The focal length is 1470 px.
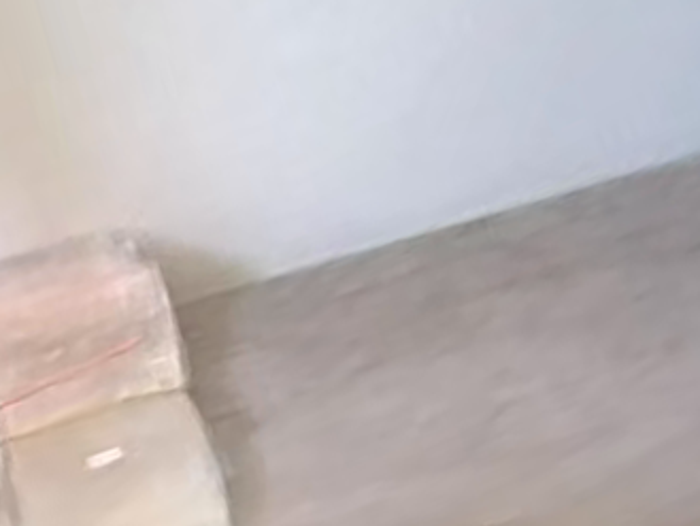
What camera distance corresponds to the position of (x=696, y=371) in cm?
87.0

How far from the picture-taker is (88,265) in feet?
2.630

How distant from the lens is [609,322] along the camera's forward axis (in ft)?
2.946

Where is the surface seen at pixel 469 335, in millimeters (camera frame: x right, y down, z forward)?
(70, 42, 893)

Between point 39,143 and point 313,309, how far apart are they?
0.690 feet

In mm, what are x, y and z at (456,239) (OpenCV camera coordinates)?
(67, -16, 946)

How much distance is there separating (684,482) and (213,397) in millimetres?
263

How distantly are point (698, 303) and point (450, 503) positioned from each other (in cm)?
20.8

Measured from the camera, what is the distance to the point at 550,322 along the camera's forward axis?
2.945 feet

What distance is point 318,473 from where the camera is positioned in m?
0.827

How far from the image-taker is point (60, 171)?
0.802m

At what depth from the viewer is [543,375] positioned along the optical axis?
87.0 centimetres

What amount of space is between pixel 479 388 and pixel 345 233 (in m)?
0.143

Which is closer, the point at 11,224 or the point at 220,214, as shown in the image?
the point at 11,224

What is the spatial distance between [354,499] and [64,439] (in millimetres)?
161

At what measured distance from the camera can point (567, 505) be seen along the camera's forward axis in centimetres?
81.2

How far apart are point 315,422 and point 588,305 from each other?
0.186m

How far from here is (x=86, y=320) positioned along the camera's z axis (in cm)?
78.5

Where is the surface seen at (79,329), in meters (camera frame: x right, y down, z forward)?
(-0.145, 0.035, 0.784)
